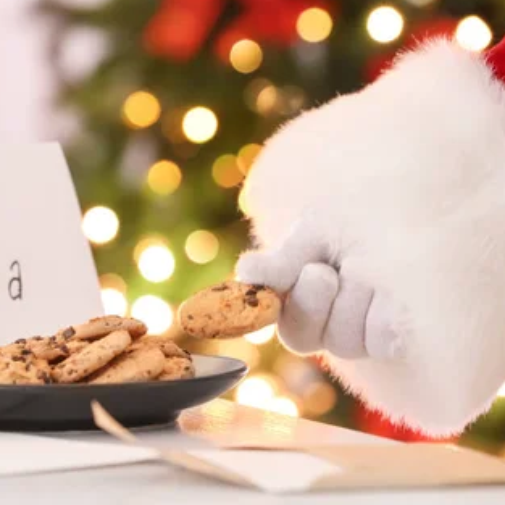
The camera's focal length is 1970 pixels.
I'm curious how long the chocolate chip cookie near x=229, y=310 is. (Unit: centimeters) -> 5.2
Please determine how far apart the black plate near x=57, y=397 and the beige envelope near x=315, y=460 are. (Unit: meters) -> 0.130
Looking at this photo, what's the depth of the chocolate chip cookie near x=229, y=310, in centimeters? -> 98.2
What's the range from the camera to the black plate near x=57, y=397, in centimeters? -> 93.0
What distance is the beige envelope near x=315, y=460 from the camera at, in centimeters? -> 88.2
